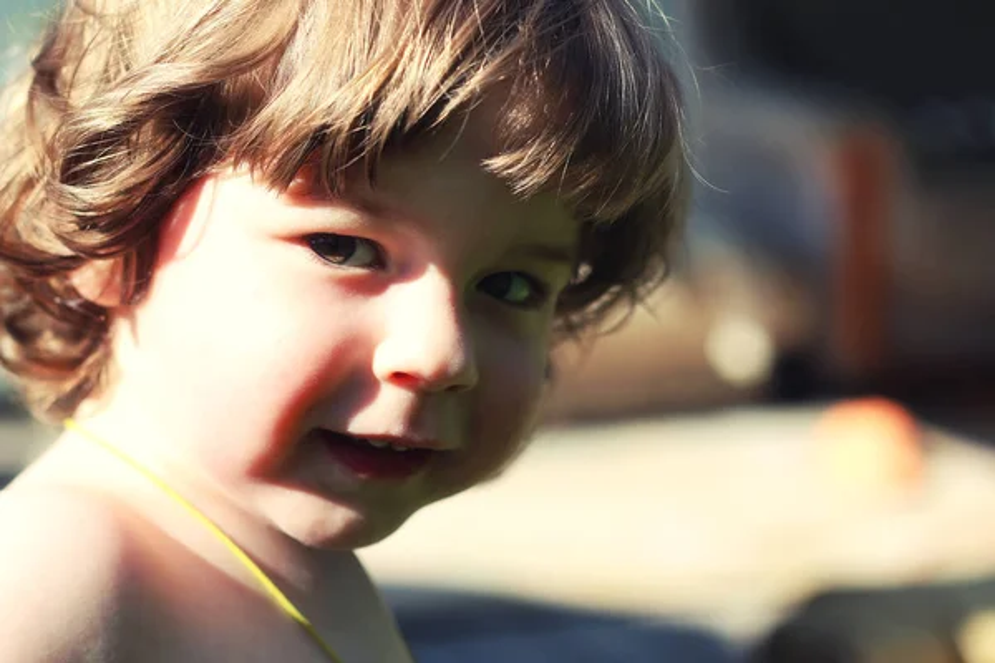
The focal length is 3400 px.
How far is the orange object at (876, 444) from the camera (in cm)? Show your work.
Edge pixels: (816, 443), (923, 443)
Real span ≈ 6.9 cm
Span in the image = 923 - 816 = 107 px
Depth = focal length × real span / span in the image = 3400 × 6.9 / 107 = 219.3 cm
